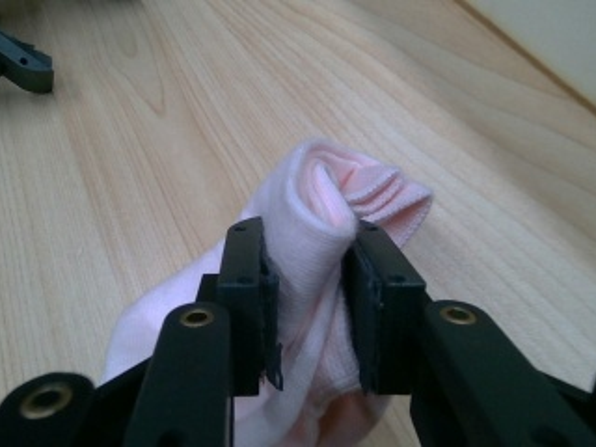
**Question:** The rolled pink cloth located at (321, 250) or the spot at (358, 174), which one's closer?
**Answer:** The rolled pink cloth located at (321, 250)

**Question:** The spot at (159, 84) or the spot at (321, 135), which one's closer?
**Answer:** The spot at (321, 135)

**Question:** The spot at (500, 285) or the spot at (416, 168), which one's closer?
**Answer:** The spot at (500, 285)

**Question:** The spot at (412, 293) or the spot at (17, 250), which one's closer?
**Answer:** The spot at (412, 293)

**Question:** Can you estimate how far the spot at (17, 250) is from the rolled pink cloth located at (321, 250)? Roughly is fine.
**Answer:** 13 cm

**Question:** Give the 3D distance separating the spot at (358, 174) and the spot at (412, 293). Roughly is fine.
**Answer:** 5 cm

